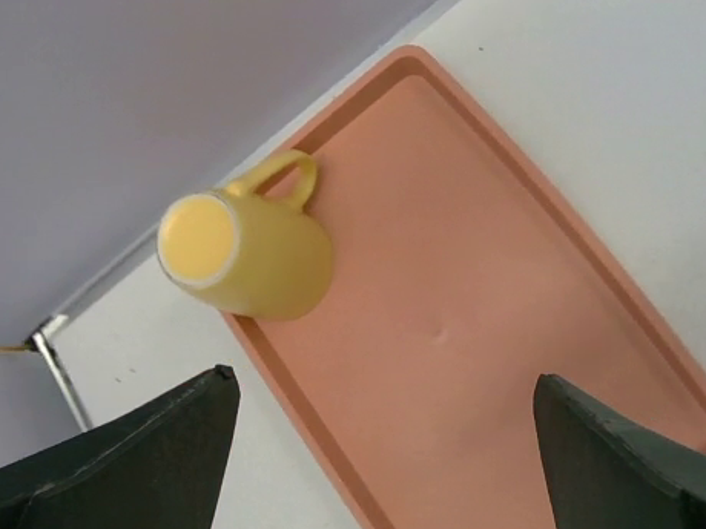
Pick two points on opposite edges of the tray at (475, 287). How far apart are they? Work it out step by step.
Real size ≈ 22.8 cm
Edge pixels: (308, 444), (592, 233)
Apparent size = √((592 - 308)² + (444 - 233)²) = 354 px
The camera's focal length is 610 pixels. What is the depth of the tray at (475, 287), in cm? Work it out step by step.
Depth = focal length · real size / apparent size = 610 · 22.8 / 354 = 39.3 cm
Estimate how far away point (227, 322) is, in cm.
43.7
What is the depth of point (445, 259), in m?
0.407
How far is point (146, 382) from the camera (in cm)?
48.4
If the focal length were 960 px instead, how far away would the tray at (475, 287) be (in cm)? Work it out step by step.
Depth = focal length · real size / apparent size = 960 · 22.8 / 354 = 61.8 cm
